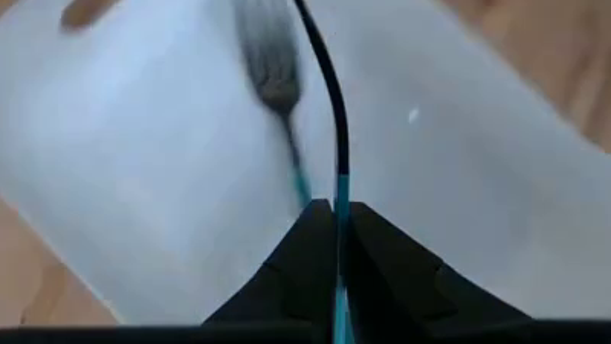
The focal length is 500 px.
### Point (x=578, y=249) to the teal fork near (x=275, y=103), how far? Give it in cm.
~14.9 centimetres.

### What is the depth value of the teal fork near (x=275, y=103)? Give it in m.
~0.218 metres.

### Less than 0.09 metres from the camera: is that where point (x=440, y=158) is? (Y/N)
N.

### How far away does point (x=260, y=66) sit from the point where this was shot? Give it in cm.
~21.9 centimetres.

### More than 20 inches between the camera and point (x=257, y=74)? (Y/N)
N.

